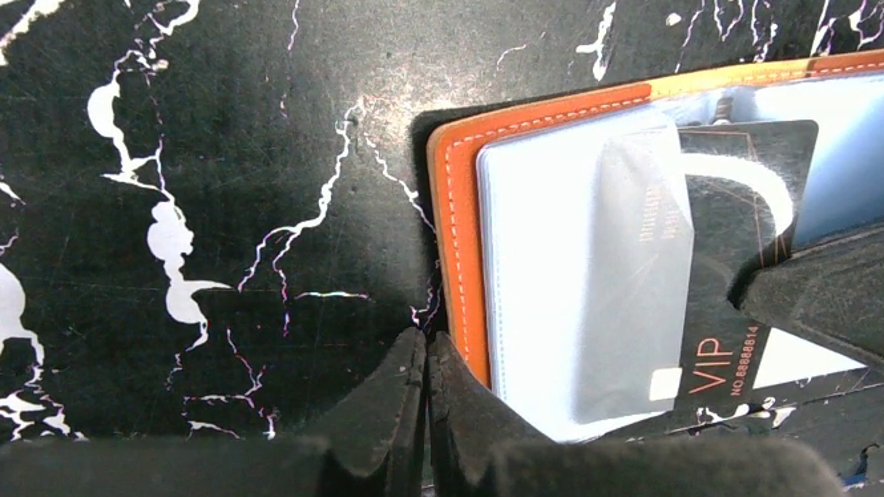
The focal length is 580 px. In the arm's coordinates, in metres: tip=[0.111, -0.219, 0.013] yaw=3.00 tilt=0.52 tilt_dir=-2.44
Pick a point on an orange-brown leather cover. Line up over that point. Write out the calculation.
Orange-brown leather cover: pixel (457, 140)
Spot straight below the gripper: (422, 337)
Error right in the image ≈ 0.007 m
Error up in the image ≈ 0.053 m
Image right, in the arm's axes = (cos(yaw), sin(yaw)) = (cos(3.00), sin(3.00)) = (-0.990, 0.141)
Image up, in the arm's axes = (-sin(yaw), cos(yaw)) = (-0.141, -0.990)
Move = error right × image right + error up × image up = 0.007 × (-0.990, 0.141) + 0.053 × (-0.141, -0.990) = (-0.014, -0.051) m
Goal = tip + move = (0.111, -0.219) + (-0.014, -0.051) = (0.097, -0.270) m
Length of the move = √((-0.014)² + (-0.051)²) = 0.053 m
Lined up before moving (within 0.02 m)? 0.053 ≥ 0.02, so no
